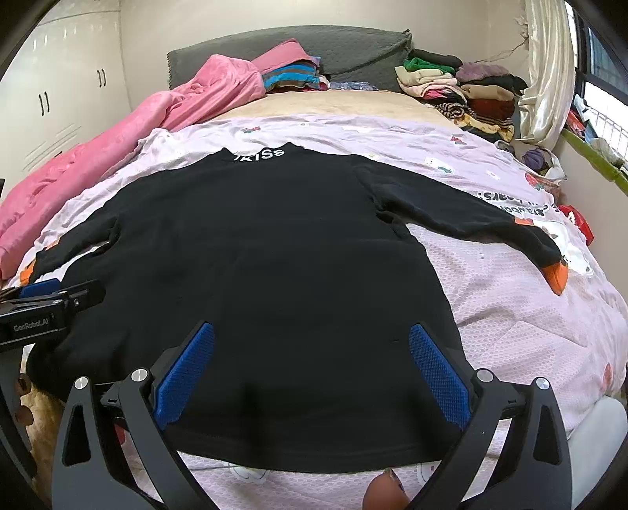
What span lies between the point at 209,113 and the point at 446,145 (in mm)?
978

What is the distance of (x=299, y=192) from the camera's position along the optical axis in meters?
0.32

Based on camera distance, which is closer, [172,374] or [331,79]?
[172,374]

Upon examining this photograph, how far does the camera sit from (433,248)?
234mm

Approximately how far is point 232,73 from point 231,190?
1.24m

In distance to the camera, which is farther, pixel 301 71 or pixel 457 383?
pixel 301 71

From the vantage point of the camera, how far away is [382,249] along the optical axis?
8.90 inches

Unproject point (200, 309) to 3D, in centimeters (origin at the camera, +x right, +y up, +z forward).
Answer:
(-9.4, -4.4, 18.6)

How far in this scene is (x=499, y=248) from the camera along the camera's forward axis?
0.23 meters

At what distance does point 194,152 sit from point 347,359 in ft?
1.60

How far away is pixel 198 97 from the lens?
0.86 metres

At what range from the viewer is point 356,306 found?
184 mm

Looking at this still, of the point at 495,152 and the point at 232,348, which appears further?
the point at 495,152

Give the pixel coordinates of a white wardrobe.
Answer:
(51, 90)

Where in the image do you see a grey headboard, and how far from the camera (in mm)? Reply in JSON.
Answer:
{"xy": [353, 55], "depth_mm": 1428}

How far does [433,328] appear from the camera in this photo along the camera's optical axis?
163 millimetres

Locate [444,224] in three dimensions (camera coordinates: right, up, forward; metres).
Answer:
(0.158, 0.039, 0.252)

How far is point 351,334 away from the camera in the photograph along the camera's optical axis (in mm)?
168

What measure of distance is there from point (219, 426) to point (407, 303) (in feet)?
0.55
